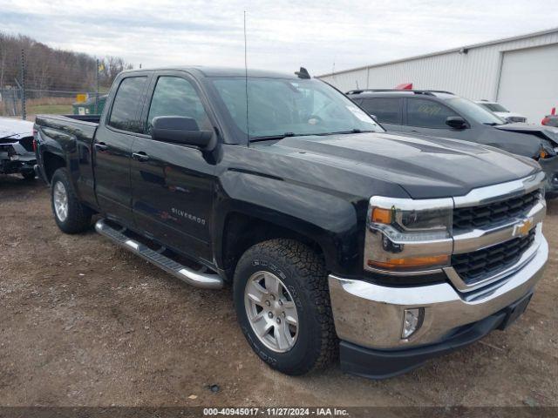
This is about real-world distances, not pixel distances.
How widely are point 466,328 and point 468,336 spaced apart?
4cm

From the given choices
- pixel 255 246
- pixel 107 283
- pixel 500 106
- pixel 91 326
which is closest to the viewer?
pixel 255 246

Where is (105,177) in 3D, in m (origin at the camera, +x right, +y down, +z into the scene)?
(-1.62, -0.30, 4.39)

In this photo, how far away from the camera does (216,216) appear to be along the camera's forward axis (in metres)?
3.08

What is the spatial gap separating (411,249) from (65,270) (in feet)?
11.7

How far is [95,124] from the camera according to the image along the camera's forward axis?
15.5 feet

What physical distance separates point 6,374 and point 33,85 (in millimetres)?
24330

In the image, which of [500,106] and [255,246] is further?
[500,106]

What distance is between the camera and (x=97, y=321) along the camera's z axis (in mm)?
3537

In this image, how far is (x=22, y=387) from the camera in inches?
108

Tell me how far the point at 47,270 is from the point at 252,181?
276cm

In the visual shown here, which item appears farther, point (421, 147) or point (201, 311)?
point (201, 311)

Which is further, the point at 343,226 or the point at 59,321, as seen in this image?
the point at 59,321

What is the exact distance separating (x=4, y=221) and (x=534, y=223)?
6.10 metres

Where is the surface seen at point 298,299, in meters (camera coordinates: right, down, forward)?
(0.11, 0.49, 2.56)

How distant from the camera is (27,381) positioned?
280 cm

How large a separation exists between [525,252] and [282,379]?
1.69 meters

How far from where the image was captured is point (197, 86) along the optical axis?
343cm

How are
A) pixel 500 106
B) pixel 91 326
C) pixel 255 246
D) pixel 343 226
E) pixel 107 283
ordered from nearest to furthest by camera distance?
1. pixel 343 226
2. pixel 255 246
3. pixel 91 326
4. pixel 107 283
5. pixel 500 106

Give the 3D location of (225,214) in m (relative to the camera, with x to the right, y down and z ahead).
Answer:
(-0.34, 0.04, 3.01)

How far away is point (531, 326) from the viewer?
11.6 feet

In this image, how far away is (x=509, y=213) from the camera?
2.62 m

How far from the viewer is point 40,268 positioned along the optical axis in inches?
179
